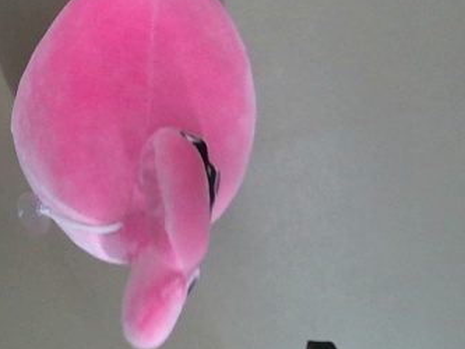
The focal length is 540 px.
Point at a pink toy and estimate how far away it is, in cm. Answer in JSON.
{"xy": [134, 117], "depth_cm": 26.6}
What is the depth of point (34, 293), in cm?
48.5
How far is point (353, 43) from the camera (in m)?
0.364
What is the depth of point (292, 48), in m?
0.365
